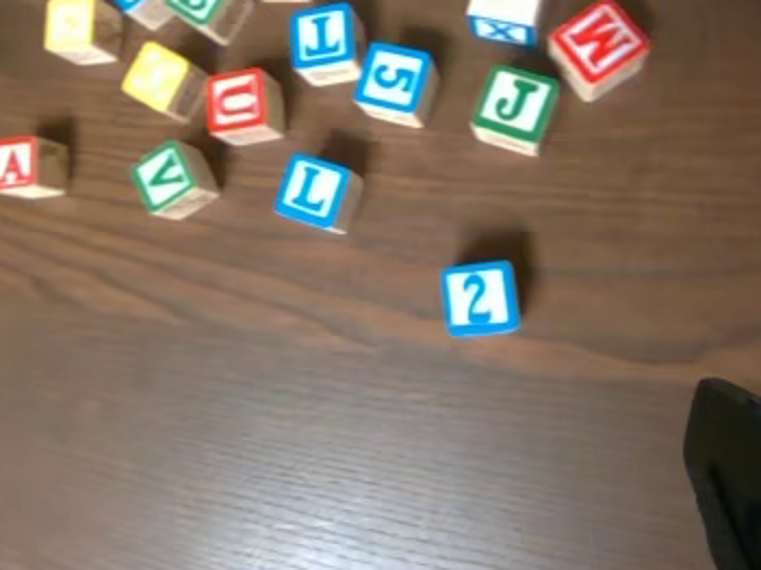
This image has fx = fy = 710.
Determine if the end effector, advanced 3in along its pointing direction, would still be short of the blue block located at 478,285. Format: JSON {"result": true}
Where does the blue block located at 478,285 sit laterally compared with the fingertips in inches? Format: JSON Count right as positive. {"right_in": 2.9}
